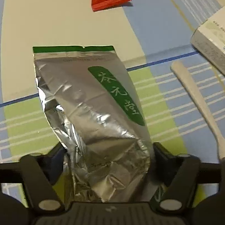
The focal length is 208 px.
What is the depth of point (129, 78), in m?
0.16
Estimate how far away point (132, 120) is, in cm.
12.8
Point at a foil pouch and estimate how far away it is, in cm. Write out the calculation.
Location: (92, 102)
Endpoints: (55, 134), (141, 108)
Size in the image = sqrt((141 - 55)^2 + (134 - 108)^2) = 90 px
Physical size ≈ 6.1 cm
Depth = focal length * physical size / size in the image = 208 * 6.1 / 90 = 14.1 cm
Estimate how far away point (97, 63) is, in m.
0.16
